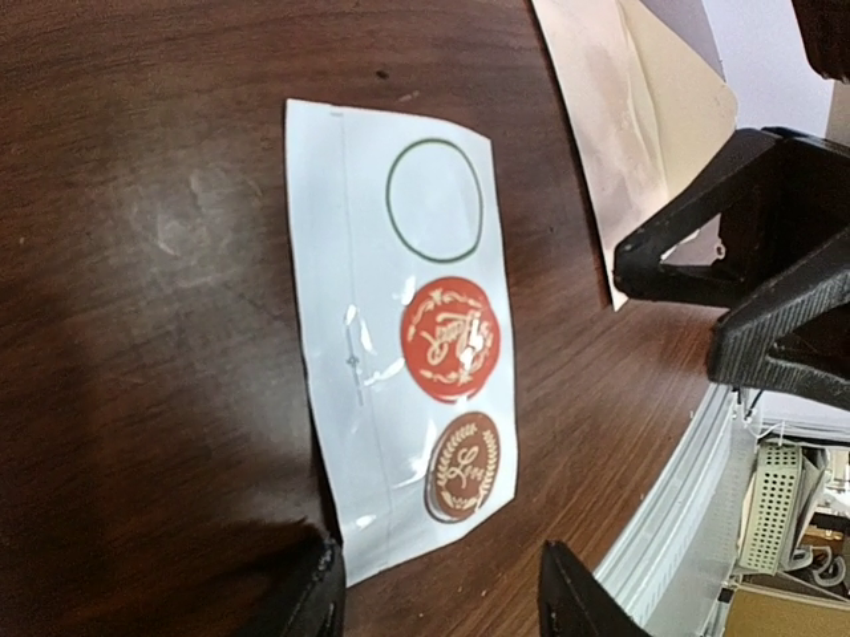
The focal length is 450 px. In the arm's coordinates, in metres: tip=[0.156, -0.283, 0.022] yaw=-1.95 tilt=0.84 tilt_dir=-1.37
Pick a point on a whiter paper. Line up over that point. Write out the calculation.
Whiter paper: at (405, 311)
Where the gripper would land: (392, 537)
Offset right in the image ≈ 0.004 m
Offset up in the image ≈ 0.058 m
Image right, in the arm's axes = (cos(yaw), sin(yaw)) = (cos(-1.95), sin(-1.95)) = (-0.370, -0.929)
Image up, in the arm's axes = (-sin(yaw), cos(yaw)) = (0.929, -0.370)
Move = offset right × image right + offset up × image up = 0.004 × (-0.370, -0.929) + 0.058 × (0.929, -0.370) = (0.052, -0.025) m
New position = tip + move = (0.156, -0.283) + (0.052, -0.025) = (0.208, -0.308) m
Length of the move = √(0.052² + (-0.025)²) = 0.058 m
Already lined up (within 0.02 m)? 0.058 ≥ 0.02, so no
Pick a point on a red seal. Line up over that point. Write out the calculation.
Red seal: at (449, 328)
Where the gripper would land: (392, 537)
Offset right in the image ≈ 0.018 m
Offset up in the image ≈ 0.054 m
Image right, in the arm's axes = (cos(yaw), sin(yaw)) = (cos(-1.95), sin(-1.95)) = (-0.370, -0.929)
Image up, in the arm's axes = (-sin(yaw), cos(yaw)) = (0.929, -0.370)
Move = offset right × image right + offset up × image up = 0.018 × (-0.370, -0.929) + 0.054 × (0.929, -0.370) = (0.044, -0.037) m
New position = tip + move = (0.156, -0.283) + (0.044, -0.037) = (0.200, -0.320) m
Length of the move = √(0.044² + (-0.037)²) = 0.057 m
Already lined up (within 0.02 m)? 0.057 ≥ 0.02, so no
